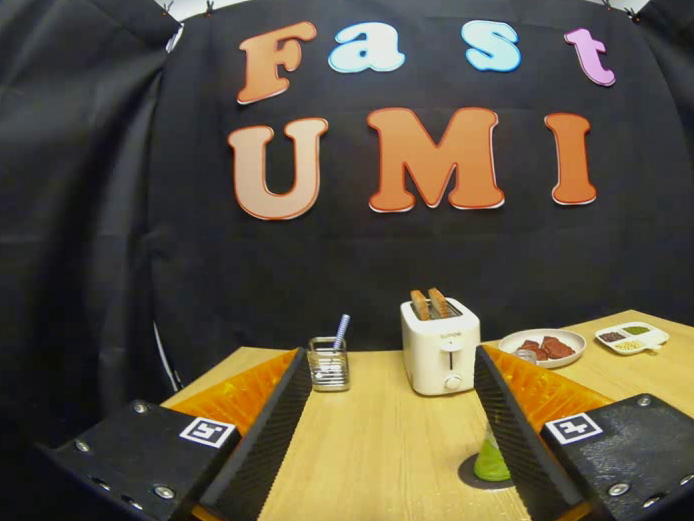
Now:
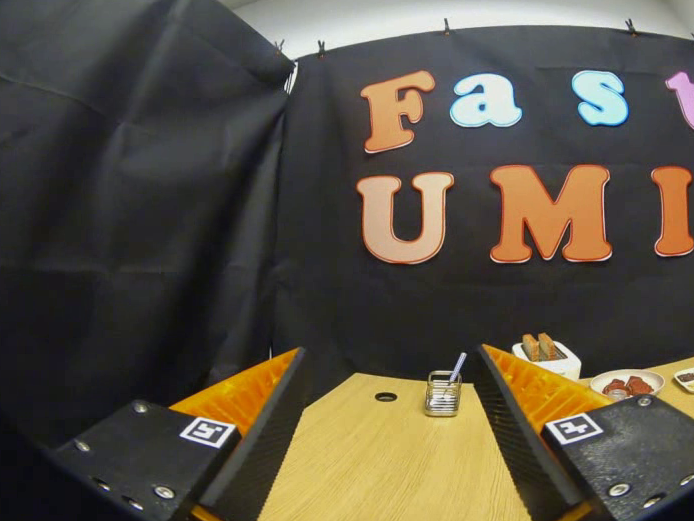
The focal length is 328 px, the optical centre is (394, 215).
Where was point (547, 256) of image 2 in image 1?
[432, 203]
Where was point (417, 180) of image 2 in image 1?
[289, 128]
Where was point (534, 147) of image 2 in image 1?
[416, 91]
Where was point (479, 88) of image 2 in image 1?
[362, 36]
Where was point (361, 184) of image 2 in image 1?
[232, 136]
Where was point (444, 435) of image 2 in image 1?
[337, 413]
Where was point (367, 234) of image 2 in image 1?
[239, 189]
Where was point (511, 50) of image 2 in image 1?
[402, 2]
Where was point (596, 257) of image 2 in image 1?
[487, 204]
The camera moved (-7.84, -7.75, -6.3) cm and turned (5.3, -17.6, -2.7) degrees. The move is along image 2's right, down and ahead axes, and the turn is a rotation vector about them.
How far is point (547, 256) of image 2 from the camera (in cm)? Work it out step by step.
Same point in image 1: (432, 203)
Lens distortion: too large to triangulate
Depth ≈ 82.7 cm
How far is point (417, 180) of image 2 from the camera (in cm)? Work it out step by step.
Same point in image 1: (289, 128)
Lens distortion: too large to triangulate
Depth ≈ 99.5 cm
